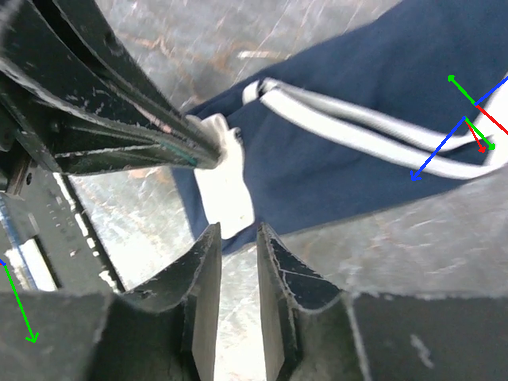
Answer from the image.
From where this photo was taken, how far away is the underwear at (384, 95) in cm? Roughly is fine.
18
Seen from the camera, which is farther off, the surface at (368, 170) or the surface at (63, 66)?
surface at (368, 170)
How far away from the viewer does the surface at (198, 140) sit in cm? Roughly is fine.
17
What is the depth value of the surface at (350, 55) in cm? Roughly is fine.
18
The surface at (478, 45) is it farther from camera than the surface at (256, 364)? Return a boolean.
False
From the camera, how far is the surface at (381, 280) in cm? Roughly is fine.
18
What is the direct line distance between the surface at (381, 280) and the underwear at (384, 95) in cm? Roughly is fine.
9
